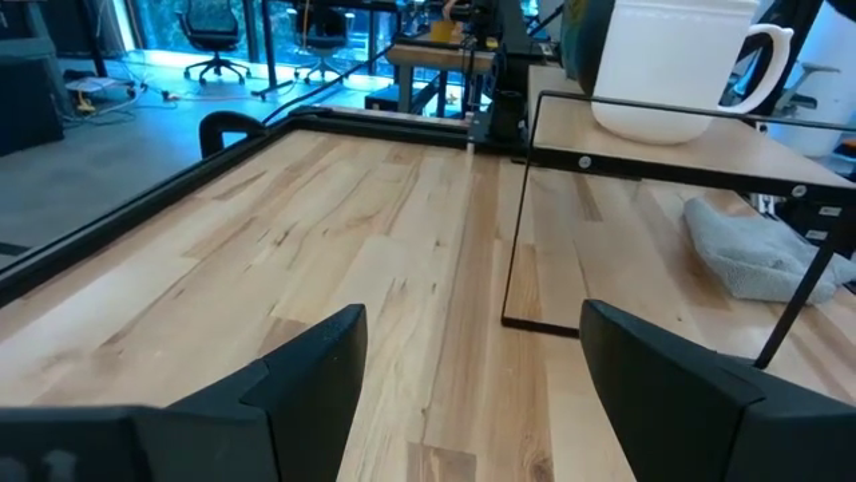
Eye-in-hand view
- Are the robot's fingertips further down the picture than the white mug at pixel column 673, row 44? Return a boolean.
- True
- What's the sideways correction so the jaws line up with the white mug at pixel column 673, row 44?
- Right by 14.6 cm
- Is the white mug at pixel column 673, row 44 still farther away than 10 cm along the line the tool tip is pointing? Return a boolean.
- True
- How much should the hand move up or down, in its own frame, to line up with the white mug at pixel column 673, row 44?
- Up by 8.3 cm
